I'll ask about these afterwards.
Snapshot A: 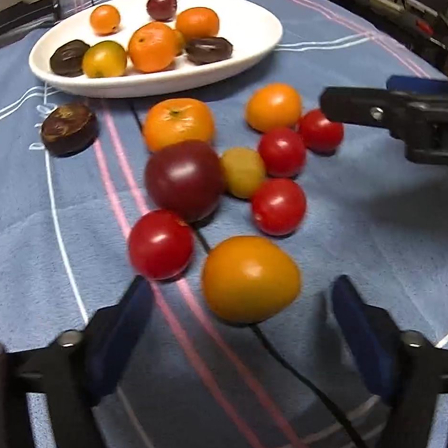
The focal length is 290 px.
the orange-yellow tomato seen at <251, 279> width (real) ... 37 mm.
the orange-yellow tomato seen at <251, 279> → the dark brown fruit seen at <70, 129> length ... 148 mm.
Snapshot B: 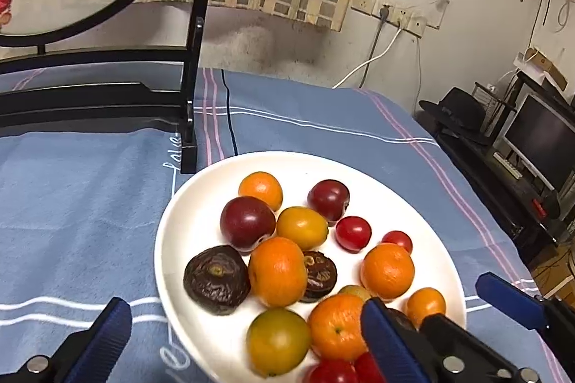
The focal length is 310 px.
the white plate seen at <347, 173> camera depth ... 302 mm.
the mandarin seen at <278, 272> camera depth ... 171 mm.
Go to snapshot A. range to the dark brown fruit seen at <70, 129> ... 161 mm.
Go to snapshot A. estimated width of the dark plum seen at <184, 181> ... 37 mm.
